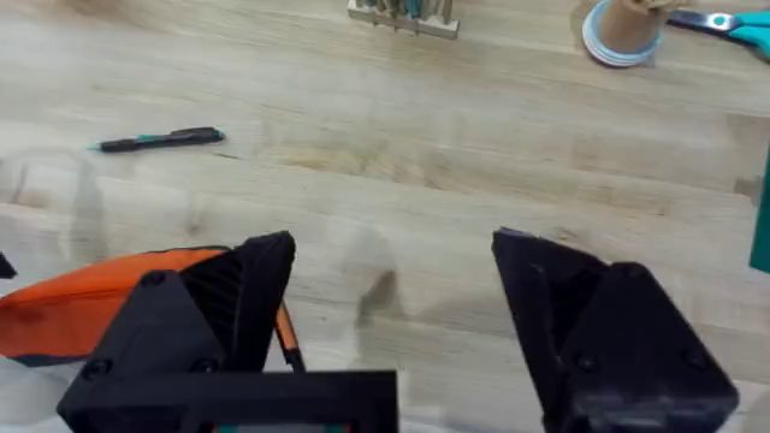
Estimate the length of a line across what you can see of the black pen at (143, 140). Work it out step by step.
Real span ≈ 14.9 cm
Opposite edges: (91, 146), (223, 133)
Span in the image = √((223 - 91)² + (146 - 133)²) = 133 px
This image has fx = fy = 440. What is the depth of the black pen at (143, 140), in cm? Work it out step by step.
Depth = focal length × real span / span in the image = 440 × 14.9 / 133 = 49.3 cm
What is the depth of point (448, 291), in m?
0.43
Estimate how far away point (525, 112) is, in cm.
47.7
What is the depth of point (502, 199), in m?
0.45
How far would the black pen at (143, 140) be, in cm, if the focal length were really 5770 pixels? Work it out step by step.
Depth = focal length × real span / span in the image = 5770 × 14.9 / 133 = 646.4 cm
